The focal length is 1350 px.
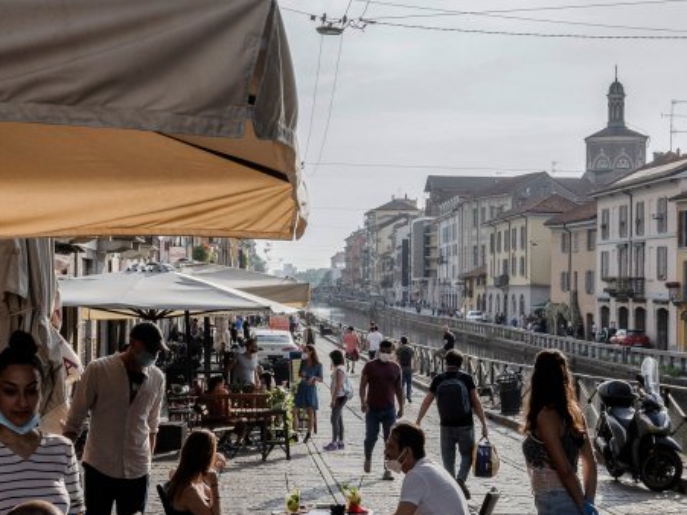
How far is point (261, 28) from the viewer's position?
9.42 ft

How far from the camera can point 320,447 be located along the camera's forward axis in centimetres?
1989

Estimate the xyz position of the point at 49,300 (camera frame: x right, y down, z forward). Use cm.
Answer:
(-197, 29, 904)

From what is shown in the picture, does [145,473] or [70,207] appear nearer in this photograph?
[70,207]

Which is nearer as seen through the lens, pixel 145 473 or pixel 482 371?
pixel 145 473

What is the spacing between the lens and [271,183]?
4.57 meters

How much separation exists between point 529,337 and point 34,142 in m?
76.5

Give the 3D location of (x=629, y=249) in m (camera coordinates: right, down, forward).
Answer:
(16.26, -0.48, 76.99)

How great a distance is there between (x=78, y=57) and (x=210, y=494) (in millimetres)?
5025

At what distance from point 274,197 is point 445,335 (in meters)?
23.9

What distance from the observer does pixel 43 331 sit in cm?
901

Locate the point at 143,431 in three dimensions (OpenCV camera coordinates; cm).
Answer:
(-123, 108, 832)

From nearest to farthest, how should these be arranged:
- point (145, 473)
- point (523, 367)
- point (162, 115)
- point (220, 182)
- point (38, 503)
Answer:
point (162, 115) < point (38, 503) < point (220, 182) < point (145, 473) < point (523, 367)

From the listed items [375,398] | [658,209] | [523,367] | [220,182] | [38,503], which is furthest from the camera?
[658,209]

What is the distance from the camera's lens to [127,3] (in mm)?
2858

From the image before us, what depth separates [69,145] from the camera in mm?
4443

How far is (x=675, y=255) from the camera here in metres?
70.3

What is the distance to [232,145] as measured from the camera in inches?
158

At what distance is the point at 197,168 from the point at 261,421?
44.7 ft

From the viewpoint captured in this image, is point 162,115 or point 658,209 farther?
point 658,209

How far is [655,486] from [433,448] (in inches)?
166

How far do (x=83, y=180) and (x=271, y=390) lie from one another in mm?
14001

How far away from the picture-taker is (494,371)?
100ft
